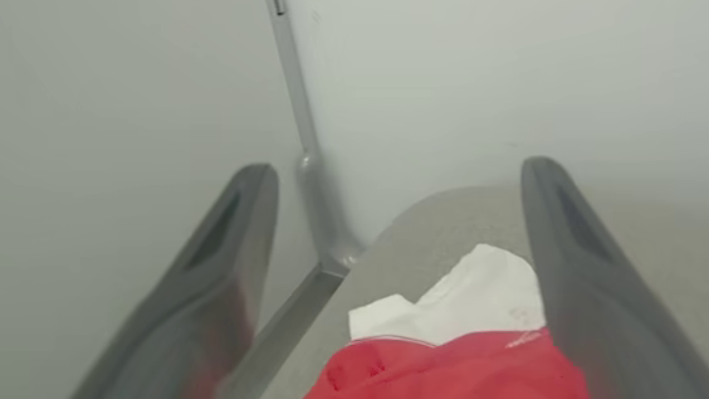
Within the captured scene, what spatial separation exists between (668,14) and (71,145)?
1.821 ft

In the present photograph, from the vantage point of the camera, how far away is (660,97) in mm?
571

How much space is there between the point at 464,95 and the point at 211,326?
0.644 metres

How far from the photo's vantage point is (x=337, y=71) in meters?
0.777

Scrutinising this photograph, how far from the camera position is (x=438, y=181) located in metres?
0.784

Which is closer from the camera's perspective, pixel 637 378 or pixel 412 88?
pixel 637 378

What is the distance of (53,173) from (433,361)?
400 millimetres

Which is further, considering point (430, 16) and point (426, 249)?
point (430, 16)

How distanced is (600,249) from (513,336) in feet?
0.930

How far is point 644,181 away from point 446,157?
0.236 m

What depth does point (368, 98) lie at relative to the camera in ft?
2.538

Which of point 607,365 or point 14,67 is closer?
point 607,365

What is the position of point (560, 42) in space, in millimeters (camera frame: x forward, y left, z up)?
(598, -209, 160)

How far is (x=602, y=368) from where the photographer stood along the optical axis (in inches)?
2.81

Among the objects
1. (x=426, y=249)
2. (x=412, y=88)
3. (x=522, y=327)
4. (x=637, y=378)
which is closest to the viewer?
(x=637, y=378)

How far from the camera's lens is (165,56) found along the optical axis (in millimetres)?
632

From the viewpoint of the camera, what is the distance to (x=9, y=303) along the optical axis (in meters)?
0.567

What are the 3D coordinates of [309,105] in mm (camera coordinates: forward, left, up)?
(830, 59, 127)

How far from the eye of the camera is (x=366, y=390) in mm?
319

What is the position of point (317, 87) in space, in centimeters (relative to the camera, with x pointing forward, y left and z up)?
(81.0, 4.8, 14.8)

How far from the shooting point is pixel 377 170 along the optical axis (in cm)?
83.1

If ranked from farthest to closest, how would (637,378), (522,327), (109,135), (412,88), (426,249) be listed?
(412,88) → (109,135) → (426,249) → (522,327) → (637,378)

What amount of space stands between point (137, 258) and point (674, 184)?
55.8 centimetres
